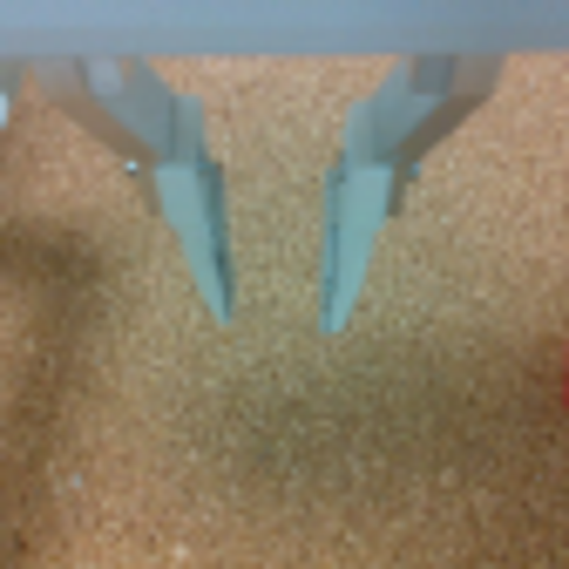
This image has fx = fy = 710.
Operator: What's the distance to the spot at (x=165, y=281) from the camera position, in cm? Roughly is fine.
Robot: Approx. 33 centimetres
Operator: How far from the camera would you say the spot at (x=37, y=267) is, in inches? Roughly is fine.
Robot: Approx. 13 inches
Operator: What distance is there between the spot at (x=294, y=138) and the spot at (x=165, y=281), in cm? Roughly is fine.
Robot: Approx. 10 centimetres
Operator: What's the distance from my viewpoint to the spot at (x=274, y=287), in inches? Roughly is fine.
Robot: Approx. 13 inches
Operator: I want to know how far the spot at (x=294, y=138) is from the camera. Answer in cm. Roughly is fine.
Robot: Approx. 37 centimetres
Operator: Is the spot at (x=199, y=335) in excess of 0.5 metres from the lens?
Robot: Nope
